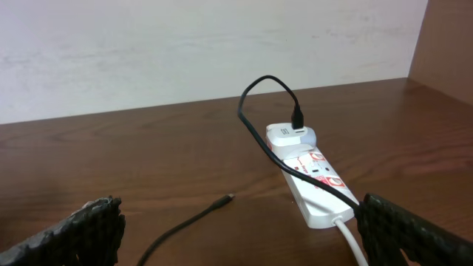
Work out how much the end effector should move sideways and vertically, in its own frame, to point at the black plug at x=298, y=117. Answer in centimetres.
Move the gripper 8.8 centimetres right and 5.0 centimetres down.

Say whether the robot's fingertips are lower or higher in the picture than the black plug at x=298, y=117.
In the picture, the robot's fingertips appear lower than the black plug at x=298, y=117.

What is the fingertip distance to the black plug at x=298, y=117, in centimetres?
It's 26.5 centimetres.

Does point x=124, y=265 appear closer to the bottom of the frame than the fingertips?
Yes.

